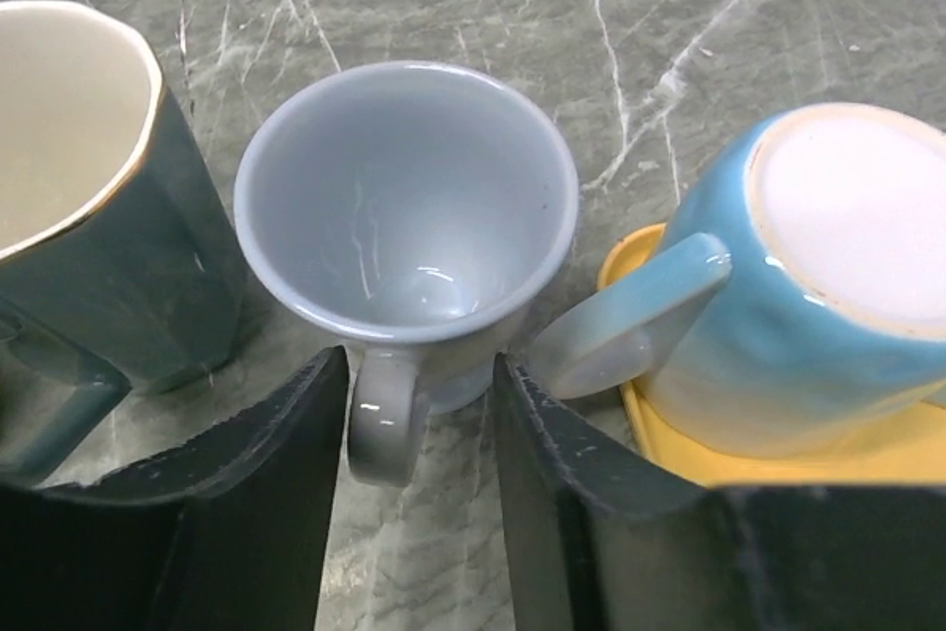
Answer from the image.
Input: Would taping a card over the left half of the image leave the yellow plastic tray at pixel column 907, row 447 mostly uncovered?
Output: Yes.
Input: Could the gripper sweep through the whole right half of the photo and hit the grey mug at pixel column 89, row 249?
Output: No.
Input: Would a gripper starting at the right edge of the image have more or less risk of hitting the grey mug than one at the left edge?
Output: Less.
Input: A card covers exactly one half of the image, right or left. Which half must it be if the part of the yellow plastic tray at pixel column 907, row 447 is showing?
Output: Left.
